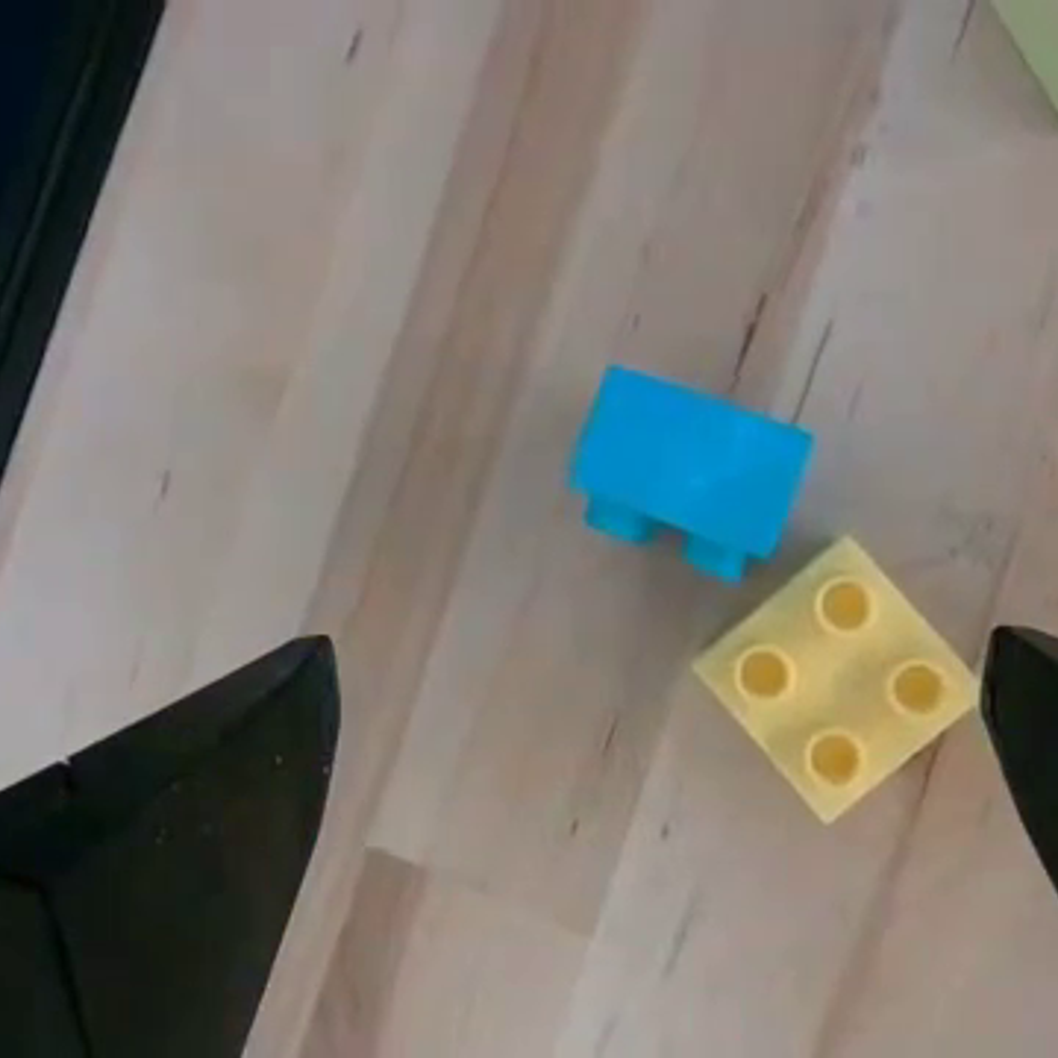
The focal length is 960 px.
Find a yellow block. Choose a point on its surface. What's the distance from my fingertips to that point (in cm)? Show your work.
Where the fingertips would meet: pixel (689, 688), depth: about 10.9 cm
Yellow block: pixel (839, 677), depth: about 14.5 cm
Ahead = object depth - fingertip depth = 14.5 - 10.9 = 3.6 cm
Right of the fingertips: about 2.6 cm
Down from the fingertips: about 0.5 cm
Distance = sqrt(ahead^2 + right^2 + down^2) = sqrt(3.6^2 + 2.6^2 + 0.5^2) = 4.5 cm
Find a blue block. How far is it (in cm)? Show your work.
Position in the image: (689, 465)
Edges: (583, 435), (787, 512)
Apparent size = sqrt((787 - 583)^2 + (512 - 435)^2) = 218 px
True size: about 3.1 cm
Depth = focal length * true size / apparent size = 960 * 3.1 / 218 = 13.7 cm
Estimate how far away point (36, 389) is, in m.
0.19
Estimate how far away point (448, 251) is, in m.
0.18
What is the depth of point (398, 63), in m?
0.18
